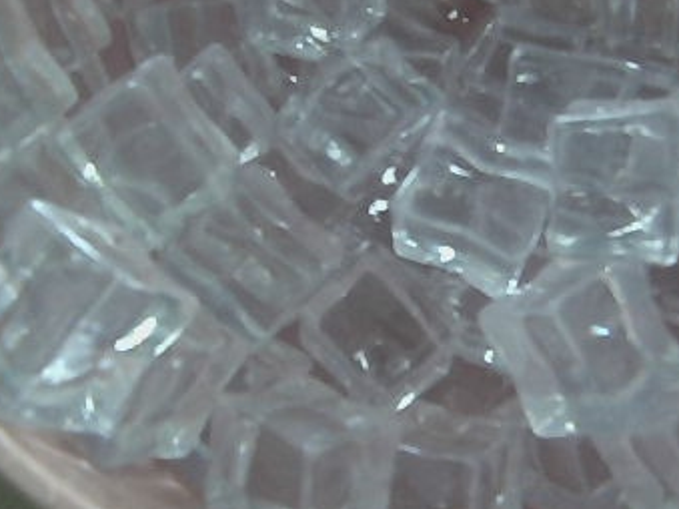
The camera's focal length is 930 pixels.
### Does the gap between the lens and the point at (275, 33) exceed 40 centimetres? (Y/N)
N.

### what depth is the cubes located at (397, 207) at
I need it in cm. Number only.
17.4

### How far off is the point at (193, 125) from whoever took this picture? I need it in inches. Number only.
6.5

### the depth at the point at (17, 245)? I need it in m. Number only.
0.128

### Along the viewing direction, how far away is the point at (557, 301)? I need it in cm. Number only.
15.9

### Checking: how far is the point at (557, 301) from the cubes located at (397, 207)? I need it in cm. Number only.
3.4

